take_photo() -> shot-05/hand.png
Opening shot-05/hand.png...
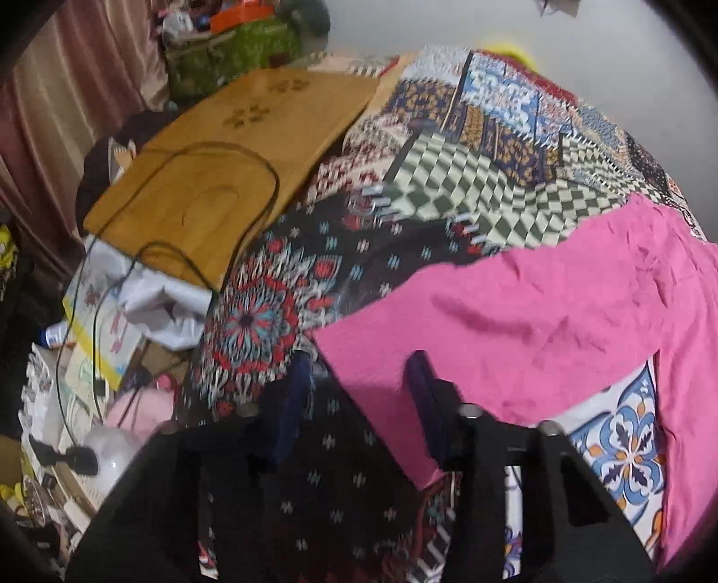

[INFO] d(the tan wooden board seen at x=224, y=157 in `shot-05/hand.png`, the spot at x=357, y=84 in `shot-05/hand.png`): 28.6 centimetres
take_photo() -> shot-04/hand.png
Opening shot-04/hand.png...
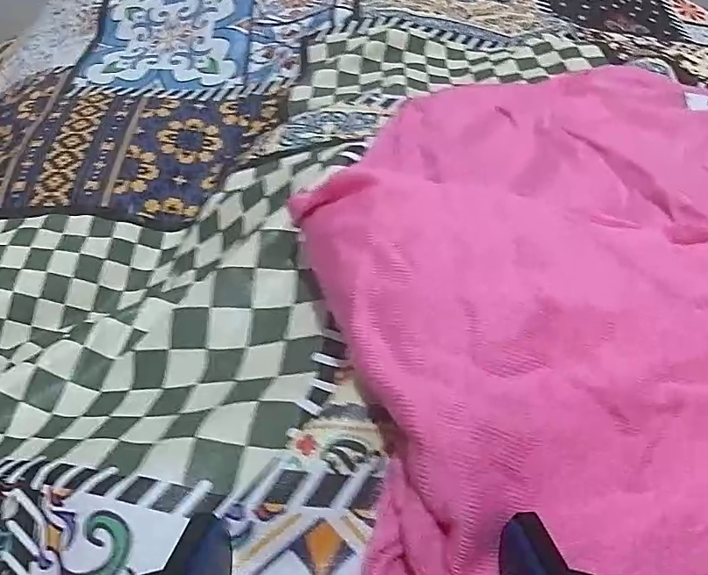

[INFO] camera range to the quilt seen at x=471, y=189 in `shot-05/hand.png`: 24.5 centimetres
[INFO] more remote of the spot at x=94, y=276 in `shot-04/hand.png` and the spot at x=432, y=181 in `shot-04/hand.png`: the spot at x=94, y=276 in `shot-04/hand.png`
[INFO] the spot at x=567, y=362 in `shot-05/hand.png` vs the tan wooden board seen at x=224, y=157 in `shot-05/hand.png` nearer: the spot at x=567, y=362 in `shot-05/hand.png`
